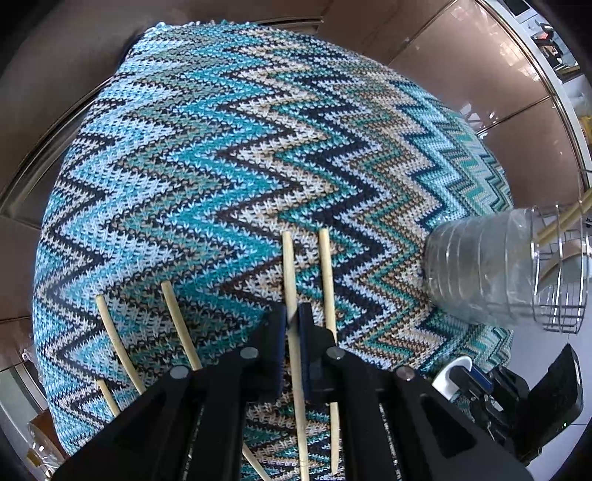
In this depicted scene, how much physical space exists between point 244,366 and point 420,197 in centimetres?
18.0

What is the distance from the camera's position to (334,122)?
0.493ft

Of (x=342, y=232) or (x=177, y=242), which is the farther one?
(x=342, y=232)

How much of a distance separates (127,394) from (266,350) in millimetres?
103

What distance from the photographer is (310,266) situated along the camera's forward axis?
13.2cm

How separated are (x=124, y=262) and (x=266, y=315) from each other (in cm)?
8.7

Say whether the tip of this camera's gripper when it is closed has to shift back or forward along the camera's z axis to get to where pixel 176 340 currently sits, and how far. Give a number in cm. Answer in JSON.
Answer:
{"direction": "back", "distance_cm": 2.5}

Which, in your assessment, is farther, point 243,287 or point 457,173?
point 457,173

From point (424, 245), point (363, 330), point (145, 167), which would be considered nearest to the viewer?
point (145, 167)

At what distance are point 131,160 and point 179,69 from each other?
0.088 meters

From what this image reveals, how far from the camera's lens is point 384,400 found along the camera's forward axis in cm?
6.5

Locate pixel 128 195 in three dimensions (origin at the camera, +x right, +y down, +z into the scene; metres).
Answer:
(-0.096, -0.031, 0.105)

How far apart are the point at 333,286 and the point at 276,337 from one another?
0.189 feet

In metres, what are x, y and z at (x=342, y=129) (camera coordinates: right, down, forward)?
(0.037, -0.090, 0.152)

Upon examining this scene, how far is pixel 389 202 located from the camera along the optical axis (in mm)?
155

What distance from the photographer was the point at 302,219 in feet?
0.441

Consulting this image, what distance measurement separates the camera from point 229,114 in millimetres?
128

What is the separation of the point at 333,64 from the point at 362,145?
9.7 cm

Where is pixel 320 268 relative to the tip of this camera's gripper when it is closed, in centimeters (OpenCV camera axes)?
(1.7, -2.3, 0.4)

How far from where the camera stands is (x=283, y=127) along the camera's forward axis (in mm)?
138

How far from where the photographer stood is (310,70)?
15.2 centimetres

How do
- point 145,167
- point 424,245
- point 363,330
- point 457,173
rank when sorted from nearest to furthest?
point 145,167 → point 363,330 → point 424,245 → point 457,173

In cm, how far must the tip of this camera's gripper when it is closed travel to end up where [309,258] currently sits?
3.1

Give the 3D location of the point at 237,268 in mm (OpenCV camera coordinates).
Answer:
(-30, 10, 120)

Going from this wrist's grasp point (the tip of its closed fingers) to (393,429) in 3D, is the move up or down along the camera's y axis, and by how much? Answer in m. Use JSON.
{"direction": "down", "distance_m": 0.026}

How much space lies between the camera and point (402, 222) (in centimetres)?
15.8

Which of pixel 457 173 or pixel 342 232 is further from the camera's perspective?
pixel 457 173
